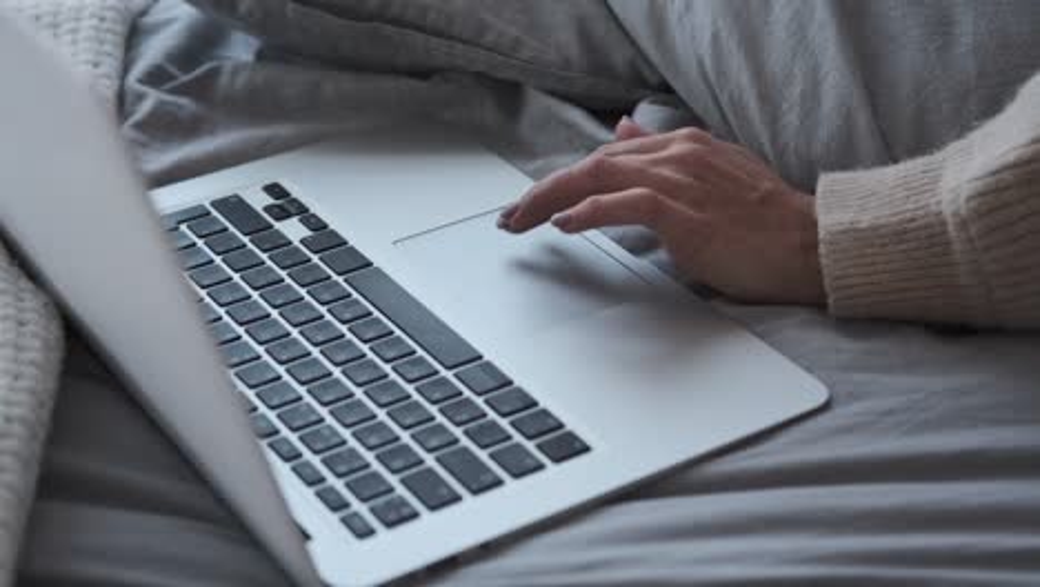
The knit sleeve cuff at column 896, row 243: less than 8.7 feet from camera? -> Yes
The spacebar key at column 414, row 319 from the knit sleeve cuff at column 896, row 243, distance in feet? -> 0.9
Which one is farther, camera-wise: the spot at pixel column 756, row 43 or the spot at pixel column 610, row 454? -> spot at pixel column 756, row 43
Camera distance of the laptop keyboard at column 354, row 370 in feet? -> 4.6
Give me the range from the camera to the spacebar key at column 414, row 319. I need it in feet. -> 4.7
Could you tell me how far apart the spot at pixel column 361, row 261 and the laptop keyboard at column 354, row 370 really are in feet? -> 0.4
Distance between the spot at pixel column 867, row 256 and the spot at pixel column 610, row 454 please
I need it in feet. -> 0.7
